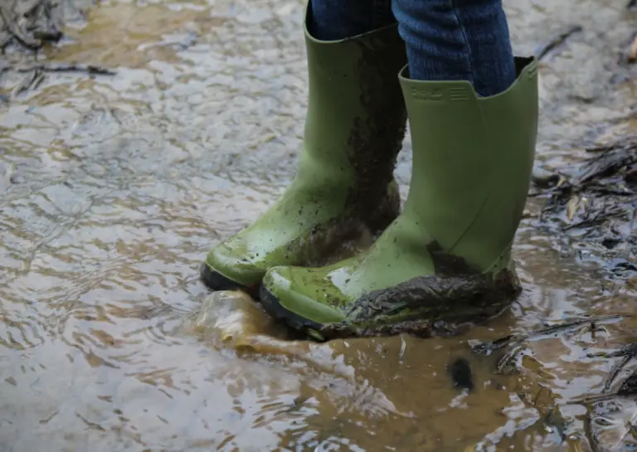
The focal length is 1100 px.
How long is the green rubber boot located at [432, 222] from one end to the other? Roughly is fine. It's 0.36 m long.
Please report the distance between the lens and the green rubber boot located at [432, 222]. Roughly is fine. About 1.15 m from the camera.
